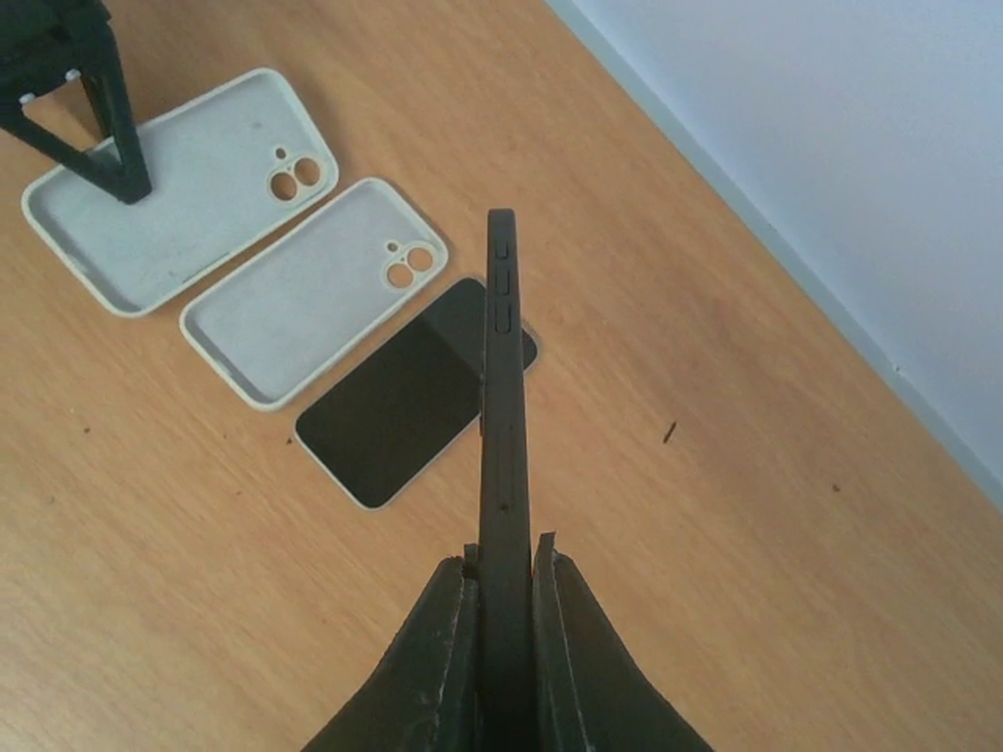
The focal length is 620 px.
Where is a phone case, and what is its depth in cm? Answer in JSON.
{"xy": [238, 160], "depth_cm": 36.5}
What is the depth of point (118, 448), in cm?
31.7
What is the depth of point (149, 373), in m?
0.33
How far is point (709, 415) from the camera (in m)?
0.43
